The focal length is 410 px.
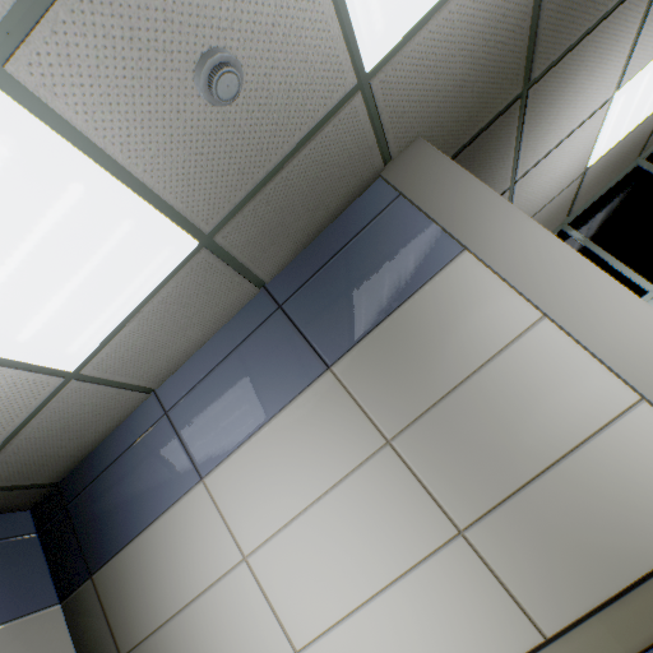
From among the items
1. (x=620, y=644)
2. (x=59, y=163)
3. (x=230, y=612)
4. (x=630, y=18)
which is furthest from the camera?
(x=630, y=18)

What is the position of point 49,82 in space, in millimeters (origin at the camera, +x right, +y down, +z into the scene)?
(-810, -705, 1185)

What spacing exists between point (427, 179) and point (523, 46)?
2.97 feet

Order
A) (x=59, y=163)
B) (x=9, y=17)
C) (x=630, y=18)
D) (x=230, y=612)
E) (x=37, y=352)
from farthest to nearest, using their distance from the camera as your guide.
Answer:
1. (x=630, y=18)
2. (x=230, y=612)
3. (x=37, y=352)
4. (x=59, y=163)
5. (x=9, y=17)

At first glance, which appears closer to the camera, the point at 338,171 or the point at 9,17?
the point at 9,17

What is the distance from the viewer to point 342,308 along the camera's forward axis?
7.57 ft

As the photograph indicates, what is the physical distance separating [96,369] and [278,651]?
172cm

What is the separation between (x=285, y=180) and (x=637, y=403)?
1.81m

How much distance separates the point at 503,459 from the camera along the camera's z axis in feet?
6.04

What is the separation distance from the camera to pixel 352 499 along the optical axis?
199 cm

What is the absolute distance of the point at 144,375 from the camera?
7.86ft

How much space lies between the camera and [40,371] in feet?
6.21

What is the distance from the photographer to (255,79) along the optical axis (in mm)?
1586

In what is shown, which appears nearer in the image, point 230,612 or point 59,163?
point 59,163

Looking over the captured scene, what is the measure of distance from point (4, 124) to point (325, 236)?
5.25ft

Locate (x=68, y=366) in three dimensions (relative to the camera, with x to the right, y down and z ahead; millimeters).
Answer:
(-1313, 206, 1965)

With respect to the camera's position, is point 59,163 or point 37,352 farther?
point 37,352

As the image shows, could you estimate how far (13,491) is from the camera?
2388 mm

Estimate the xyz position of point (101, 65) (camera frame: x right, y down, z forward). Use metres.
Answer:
(-0.68, -0.78, 1.24)

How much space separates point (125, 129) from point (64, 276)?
0.64 meters

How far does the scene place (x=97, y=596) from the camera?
2.29m

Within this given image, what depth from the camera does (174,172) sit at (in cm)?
163

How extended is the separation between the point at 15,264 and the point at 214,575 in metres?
1.80
